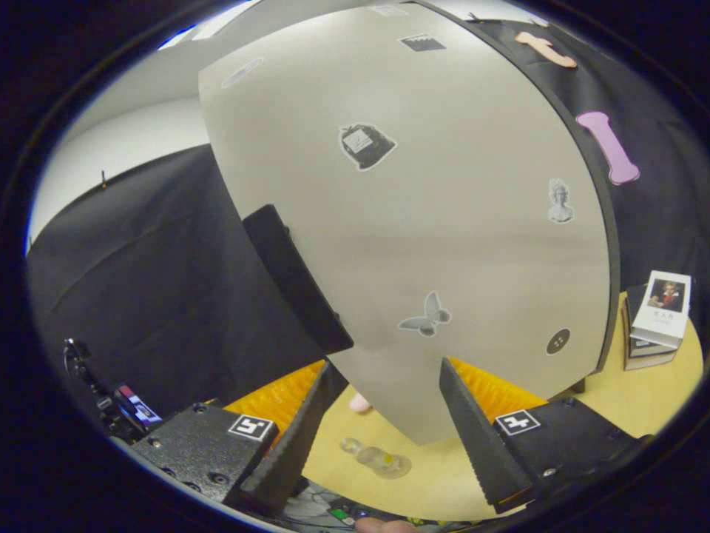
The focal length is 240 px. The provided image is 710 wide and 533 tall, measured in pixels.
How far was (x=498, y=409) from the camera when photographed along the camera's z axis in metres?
0.071

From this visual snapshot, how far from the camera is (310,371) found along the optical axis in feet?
0.426

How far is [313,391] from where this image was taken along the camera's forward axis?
107 millimetres

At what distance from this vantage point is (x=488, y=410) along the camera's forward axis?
0.073 metres

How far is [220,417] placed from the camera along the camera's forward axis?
65 millimetres

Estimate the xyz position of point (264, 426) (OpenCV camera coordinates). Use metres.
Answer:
(-0.036, 0.067, 0.065)

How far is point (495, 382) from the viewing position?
94 millimetres

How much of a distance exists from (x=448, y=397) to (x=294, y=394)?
88 millimetres

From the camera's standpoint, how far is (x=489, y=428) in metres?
0.060

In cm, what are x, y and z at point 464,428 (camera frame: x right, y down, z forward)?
(5.1, 9.0, 8.0)

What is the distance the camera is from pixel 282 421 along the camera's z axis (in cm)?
7.7

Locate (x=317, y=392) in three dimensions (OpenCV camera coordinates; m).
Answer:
(-0.022, 0.078, 0.112)

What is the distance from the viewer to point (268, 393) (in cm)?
10.1
